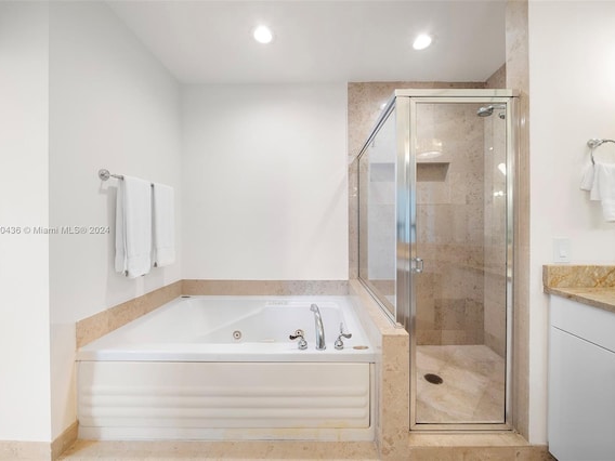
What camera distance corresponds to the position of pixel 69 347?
56.8 inches

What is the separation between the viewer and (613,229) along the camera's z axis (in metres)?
1.26

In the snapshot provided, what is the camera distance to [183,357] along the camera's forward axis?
56.6 inches

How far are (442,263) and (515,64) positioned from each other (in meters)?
1.14

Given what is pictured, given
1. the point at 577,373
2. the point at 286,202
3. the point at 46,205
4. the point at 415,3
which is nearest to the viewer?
the point at 577,373

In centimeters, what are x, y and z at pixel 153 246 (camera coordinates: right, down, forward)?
(-109, 11, 201)

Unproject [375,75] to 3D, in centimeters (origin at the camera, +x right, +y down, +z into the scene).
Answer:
(58, -132, 232)

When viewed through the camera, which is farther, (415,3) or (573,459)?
(415,3)

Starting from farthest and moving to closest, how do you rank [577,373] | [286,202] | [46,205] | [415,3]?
[286,202]
[415,3]
[46,205]
[577,373]

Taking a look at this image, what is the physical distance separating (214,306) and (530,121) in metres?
2.49

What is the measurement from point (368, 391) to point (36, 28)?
235cm

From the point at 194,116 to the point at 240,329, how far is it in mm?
1927

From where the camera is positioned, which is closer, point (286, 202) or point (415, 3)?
point (415, 3)

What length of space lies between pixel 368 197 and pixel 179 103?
1.88 meters

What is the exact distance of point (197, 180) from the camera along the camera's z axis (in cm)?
253

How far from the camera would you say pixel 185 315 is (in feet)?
7.59

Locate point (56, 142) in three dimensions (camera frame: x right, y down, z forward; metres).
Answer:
(-1.20, -0.42, 1.37)

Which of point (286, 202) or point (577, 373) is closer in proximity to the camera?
point (577, 373)

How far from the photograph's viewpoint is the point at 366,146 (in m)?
2.18

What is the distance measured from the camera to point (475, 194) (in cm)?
164

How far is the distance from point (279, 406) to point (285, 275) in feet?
3.91

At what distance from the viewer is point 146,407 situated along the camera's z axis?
1.44 meters

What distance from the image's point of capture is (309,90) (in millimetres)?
2466
